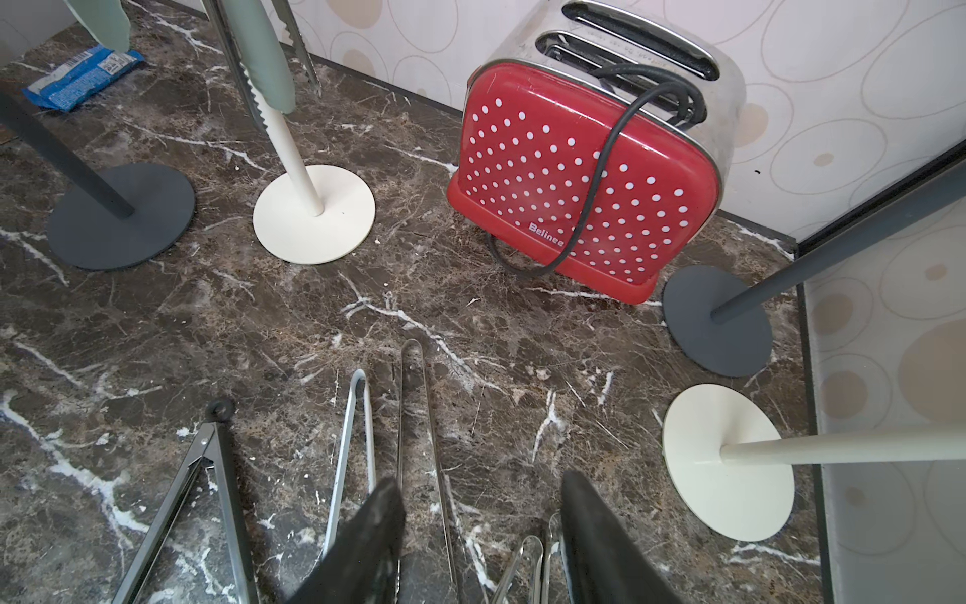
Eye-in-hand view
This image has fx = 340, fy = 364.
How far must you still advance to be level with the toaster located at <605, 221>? 10.3 in
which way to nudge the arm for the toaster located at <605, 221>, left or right Right
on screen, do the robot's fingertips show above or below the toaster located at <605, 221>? Below
